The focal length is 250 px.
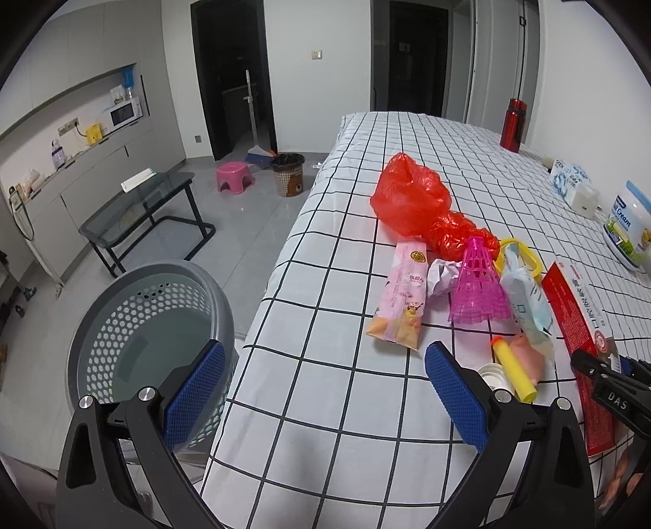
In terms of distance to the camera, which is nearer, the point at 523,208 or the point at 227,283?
the point at 523,208

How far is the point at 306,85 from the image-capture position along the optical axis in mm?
1753

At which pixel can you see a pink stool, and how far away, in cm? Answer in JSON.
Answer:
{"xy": [234, 174], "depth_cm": 177.5}

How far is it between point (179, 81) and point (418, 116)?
2.671 m

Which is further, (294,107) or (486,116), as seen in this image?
(294,107)

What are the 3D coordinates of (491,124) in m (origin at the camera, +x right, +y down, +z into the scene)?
(1.356, -1.211, 1.443)

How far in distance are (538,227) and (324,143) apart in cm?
227.8

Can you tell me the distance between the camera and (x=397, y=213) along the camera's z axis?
223mm

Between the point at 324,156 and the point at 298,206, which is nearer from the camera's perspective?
the point at 298,206

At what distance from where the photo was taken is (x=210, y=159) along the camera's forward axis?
8.353 ft

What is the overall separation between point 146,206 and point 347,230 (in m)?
1.268

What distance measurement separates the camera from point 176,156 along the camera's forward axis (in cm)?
237.6

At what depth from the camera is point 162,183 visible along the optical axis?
1204 mm

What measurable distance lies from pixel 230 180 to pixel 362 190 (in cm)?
179.3

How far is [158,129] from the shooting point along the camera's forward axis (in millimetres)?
1943

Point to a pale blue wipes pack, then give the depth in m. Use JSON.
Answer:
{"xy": [525, 301], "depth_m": 0.123}

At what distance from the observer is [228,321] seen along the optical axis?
232 millimetres

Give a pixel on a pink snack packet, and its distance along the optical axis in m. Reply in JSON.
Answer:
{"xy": [401, 301], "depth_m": 0.186}

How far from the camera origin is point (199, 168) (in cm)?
238.4

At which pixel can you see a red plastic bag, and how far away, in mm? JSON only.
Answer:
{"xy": [411, 200], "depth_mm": 215}

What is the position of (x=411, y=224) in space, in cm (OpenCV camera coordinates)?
(8.1, -4.5, 22.3)

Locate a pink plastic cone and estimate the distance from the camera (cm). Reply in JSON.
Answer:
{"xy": [478, 285], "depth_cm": 15.9}

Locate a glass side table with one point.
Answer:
[142,207]
